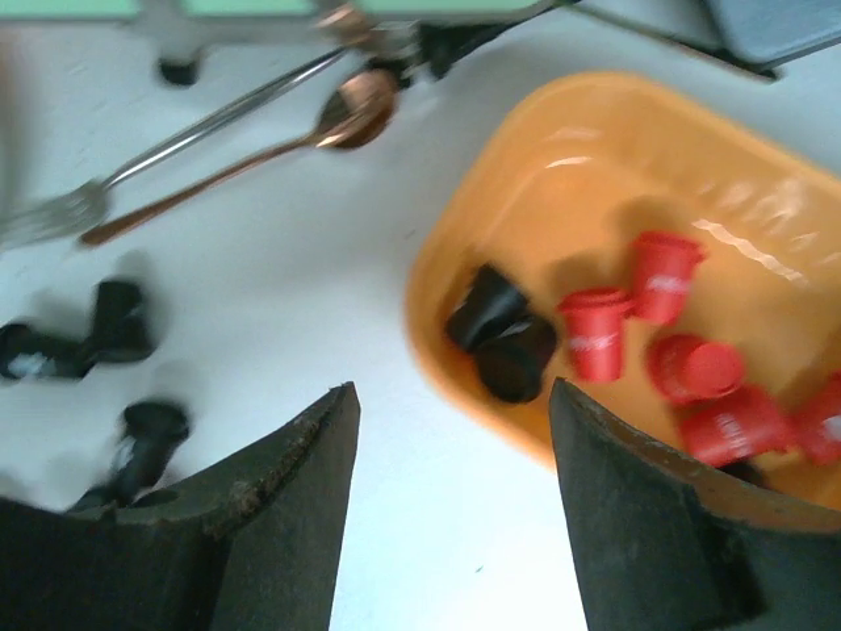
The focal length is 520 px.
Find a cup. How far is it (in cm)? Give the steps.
Location: (666, 257)
Endpoints: (642, 317), (675, 234)
Size in the image = √((675 - 642)² + (317 - 234)²) = 89 px
Actual size ≈ 4.3 cm
Distance from the camera = focal length × actual size / size in the image = 520 × 4.3 / 89 = 25.1 cm
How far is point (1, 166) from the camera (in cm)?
31.2
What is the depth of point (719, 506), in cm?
6.3
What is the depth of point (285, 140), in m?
0.302
